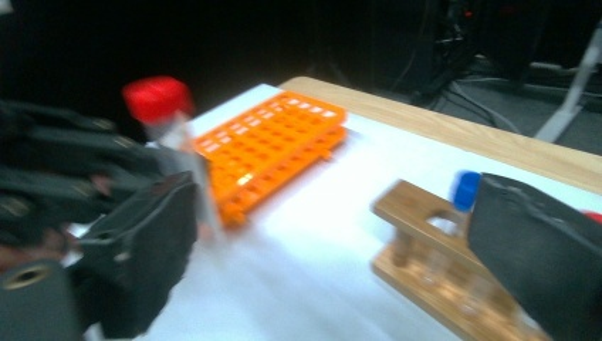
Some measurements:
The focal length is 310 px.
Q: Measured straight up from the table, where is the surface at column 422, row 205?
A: 8.5 centimeters
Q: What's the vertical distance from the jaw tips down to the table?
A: 16.7 centimeters
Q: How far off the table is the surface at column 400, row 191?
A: 8.5 centimeters
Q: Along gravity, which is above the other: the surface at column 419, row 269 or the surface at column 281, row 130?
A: The surface at column 281, row 130
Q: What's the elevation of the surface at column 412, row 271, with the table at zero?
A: 1.5 centimeters
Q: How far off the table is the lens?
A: 24.4 centimeters
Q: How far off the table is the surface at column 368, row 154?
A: 0.0 centimeters
